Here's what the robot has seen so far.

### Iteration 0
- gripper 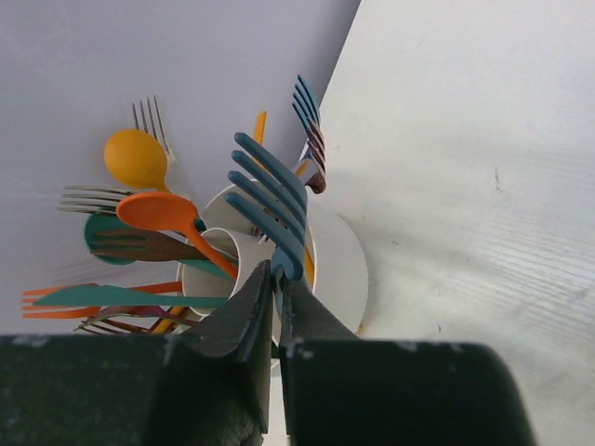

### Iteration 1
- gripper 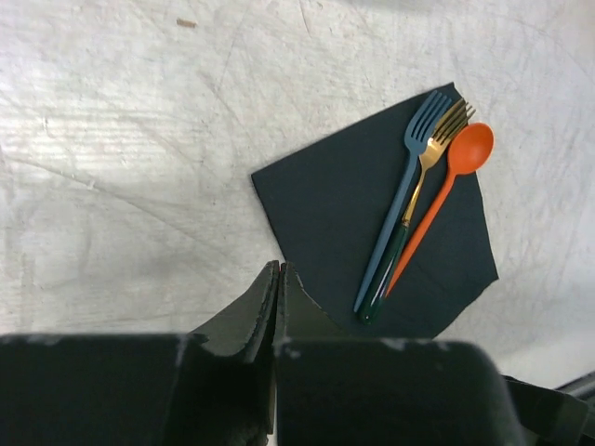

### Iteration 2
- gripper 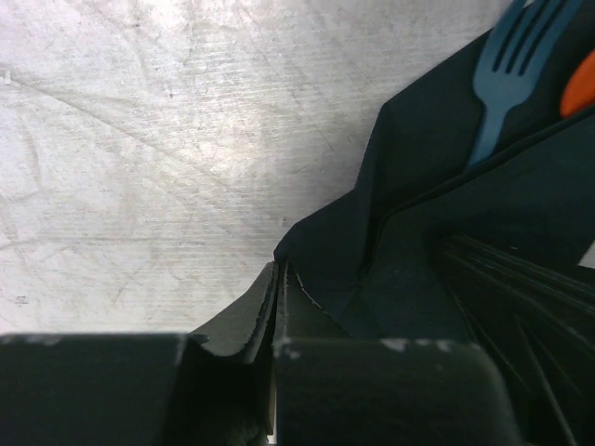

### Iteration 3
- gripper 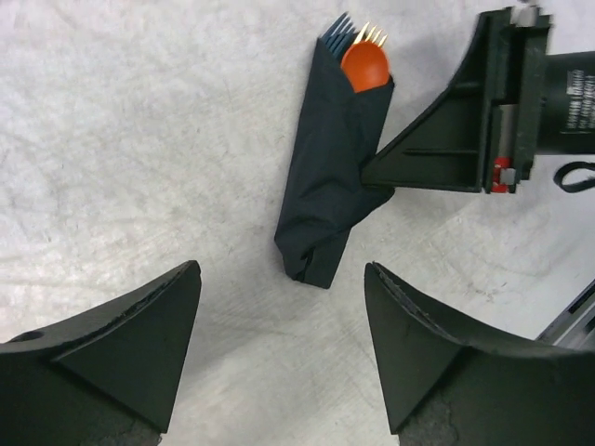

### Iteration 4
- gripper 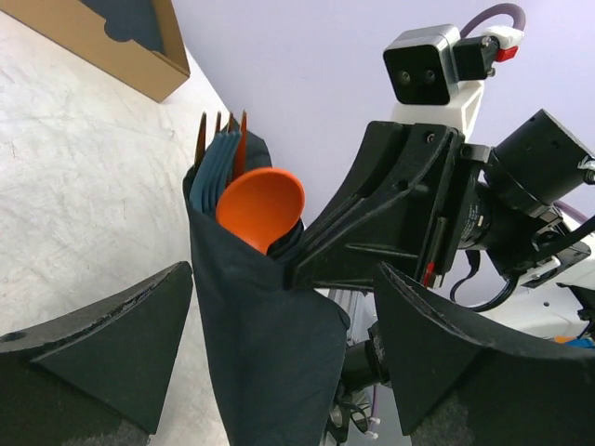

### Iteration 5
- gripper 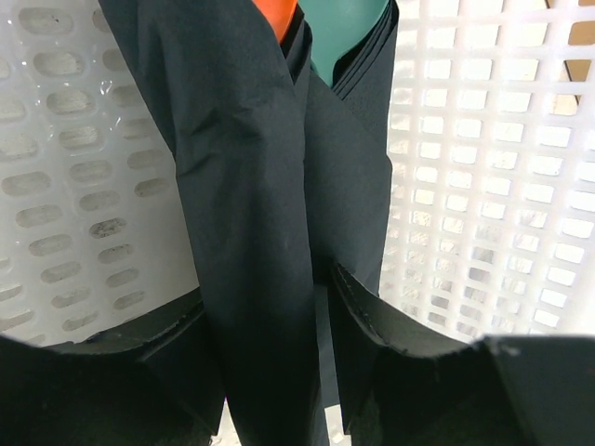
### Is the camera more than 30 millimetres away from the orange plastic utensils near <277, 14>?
yes

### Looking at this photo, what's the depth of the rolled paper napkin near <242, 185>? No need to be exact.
around 78 millimetres

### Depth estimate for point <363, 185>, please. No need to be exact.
around 124 millimetres

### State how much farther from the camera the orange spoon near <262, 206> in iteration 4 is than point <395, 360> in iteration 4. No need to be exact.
around 48 millimetres

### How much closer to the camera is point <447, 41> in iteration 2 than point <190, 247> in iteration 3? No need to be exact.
92 millimetres

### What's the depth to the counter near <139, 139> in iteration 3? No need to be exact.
around 222 millimetres

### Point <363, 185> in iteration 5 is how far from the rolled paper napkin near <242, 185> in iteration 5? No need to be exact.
around 58 millimetres

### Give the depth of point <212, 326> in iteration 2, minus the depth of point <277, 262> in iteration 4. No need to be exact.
-100 millimetres

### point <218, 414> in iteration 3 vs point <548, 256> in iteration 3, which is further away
point <548, 256> in iteration 3

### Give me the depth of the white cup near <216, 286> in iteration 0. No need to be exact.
around 279 millimetres

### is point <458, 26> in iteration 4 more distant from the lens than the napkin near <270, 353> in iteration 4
yes

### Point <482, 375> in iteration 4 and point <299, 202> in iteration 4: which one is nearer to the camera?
point <482, 375> in iteration 4

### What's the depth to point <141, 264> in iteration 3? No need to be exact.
around 211 millimetres

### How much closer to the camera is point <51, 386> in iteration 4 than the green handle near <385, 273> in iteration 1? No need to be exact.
219 millimetres

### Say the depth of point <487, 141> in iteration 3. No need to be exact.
around 208 millimetres

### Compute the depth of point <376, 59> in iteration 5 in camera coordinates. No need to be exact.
around 102 millimetres

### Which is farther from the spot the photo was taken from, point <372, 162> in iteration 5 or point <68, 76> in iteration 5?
point <372, 162> in iteration 5

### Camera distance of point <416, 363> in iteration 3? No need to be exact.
around 87 millimetres

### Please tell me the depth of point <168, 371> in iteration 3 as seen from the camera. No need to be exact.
around 112 millimetres

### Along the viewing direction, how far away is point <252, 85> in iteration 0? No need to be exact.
around 358 millimetres

